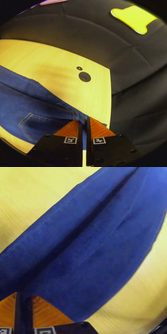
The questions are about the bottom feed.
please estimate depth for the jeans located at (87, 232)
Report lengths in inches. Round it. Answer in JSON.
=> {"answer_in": 8}
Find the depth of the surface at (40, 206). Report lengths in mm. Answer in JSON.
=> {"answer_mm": 181}
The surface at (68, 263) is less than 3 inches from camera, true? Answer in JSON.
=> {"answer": false}
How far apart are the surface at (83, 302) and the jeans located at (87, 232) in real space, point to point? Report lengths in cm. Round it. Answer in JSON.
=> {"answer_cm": 12}
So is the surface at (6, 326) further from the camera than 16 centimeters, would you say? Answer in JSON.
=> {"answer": false}
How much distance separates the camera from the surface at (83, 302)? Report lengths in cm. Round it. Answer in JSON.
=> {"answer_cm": 19}
